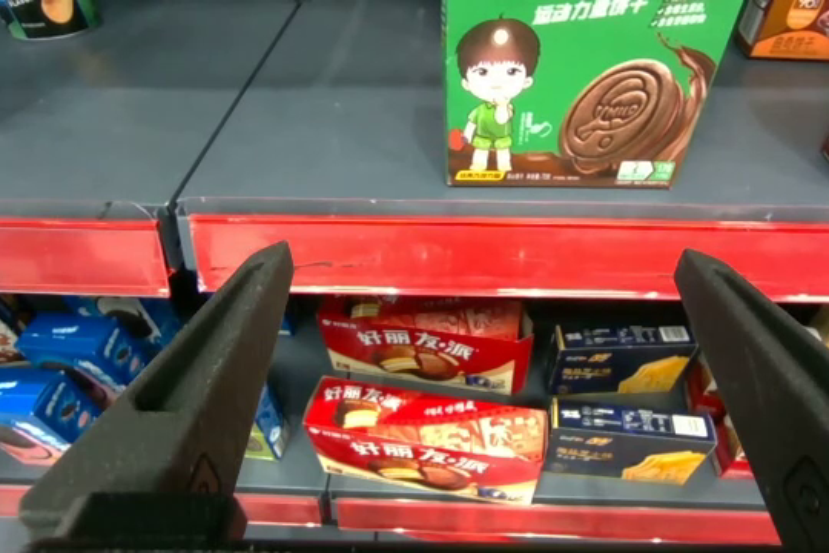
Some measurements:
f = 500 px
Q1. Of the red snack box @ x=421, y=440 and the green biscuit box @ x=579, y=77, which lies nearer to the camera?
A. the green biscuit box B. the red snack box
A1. A. the green biscuit box

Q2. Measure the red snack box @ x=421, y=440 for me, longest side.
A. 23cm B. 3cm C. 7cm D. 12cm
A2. A. 23cm

